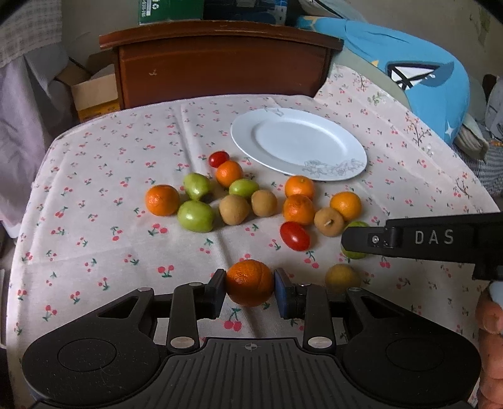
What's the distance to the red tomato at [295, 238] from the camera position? About 19.5 centimetres.
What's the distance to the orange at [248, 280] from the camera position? About 12.9 centimetres.
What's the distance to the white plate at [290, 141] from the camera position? About 33.1 centimetres.
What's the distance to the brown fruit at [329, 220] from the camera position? About 20.1 centimetres.
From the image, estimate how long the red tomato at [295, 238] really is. My estimate is 3.0 centimetres.
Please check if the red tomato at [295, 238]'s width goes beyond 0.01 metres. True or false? true
